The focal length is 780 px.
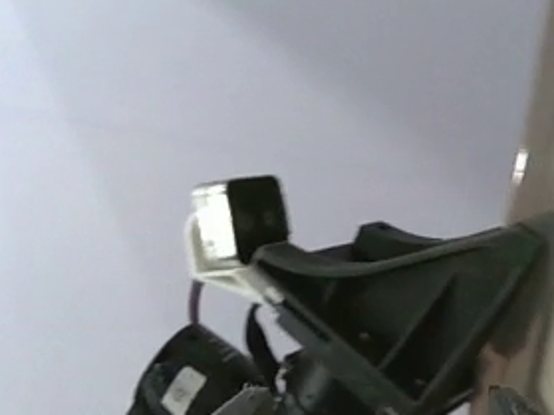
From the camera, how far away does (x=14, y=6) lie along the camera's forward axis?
0.89 m

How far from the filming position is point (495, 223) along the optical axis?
0.70 metres

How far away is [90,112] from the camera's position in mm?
838

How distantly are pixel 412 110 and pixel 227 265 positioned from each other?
0.41 m

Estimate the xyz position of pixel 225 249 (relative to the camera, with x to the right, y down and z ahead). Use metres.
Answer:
(-0.024, 0.020, 0.375)

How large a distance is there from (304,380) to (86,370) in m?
0.49

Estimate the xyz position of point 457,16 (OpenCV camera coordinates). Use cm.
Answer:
(16.9, -17.7, 73.6)

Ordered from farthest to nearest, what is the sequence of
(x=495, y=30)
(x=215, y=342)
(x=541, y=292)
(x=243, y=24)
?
(x=243, y=24) > (x=495, y=30) > (x=215, y=342) > (x=541, y=292)

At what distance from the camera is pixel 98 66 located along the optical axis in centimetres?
84.3

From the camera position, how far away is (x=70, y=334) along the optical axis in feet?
2.64

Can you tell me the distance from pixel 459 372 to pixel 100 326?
56.0 centimetres

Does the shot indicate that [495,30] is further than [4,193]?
No

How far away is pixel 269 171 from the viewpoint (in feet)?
2.52

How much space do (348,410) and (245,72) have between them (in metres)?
0.50

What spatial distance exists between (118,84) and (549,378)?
2.201ft

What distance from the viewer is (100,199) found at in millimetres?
819

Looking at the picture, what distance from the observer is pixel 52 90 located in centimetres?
85.5

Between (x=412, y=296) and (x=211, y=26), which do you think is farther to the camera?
(x=211, y=26)

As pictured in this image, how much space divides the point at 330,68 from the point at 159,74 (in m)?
0.17

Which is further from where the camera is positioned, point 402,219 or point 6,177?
point 6,177

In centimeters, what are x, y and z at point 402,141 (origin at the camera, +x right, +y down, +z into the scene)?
(11.8, -6.1, 73.5)

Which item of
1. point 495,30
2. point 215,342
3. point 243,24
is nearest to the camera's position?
point 215,342

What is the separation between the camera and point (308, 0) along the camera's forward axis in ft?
2.57
